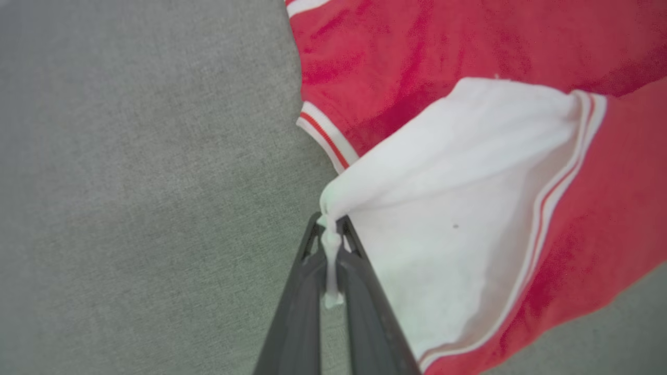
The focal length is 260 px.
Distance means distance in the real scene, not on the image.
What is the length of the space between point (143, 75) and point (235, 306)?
17.0cm

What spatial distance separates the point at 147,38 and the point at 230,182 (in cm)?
12.8

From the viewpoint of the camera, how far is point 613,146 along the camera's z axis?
5.71 inches

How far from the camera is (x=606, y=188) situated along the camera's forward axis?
0.15 m

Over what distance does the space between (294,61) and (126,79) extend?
0.12 meters

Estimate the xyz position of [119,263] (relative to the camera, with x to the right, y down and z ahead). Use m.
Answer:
(-0.136, 0.055, 0.159)

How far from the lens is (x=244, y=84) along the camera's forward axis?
0.17 metres

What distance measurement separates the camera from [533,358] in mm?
150

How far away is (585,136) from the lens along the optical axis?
0.15 metres

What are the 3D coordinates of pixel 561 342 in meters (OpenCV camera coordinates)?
(0.144, 0.104, 0.151)

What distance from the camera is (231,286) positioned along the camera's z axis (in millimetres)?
153

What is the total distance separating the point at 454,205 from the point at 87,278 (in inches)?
9.30

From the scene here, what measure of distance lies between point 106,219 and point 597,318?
32.4 cm

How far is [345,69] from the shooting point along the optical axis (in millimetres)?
161

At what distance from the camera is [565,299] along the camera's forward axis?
0.476ft

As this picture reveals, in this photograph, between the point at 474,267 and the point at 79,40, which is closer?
the point at 474,267

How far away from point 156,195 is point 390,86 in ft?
0.54

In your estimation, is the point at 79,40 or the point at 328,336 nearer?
the point at 328,336

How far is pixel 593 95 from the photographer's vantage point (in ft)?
0.48

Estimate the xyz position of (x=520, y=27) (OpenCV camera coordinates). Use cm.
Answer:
(12.3, -9.8, 16.2)
